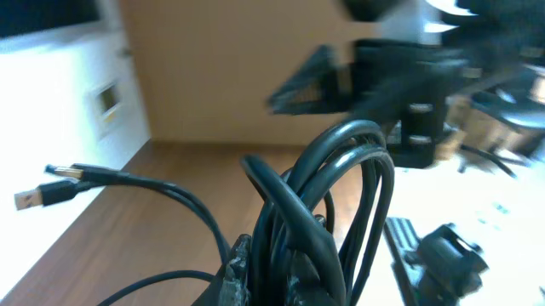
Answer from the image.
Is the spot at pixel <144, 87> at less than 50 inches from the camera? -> Yes.
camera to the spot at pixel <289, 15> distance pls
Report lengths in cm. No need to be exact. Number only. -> 78
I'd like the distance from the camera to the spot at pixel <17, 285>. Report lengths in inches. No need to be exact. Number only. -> 21
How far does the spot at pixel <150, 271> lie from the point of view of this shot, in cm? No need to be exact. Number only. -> 55
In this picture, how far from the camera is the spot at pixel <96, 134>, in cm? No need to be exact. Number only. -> 73
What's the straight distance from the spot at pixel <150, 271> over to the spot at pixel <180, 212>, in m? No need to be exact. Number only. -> 0.17
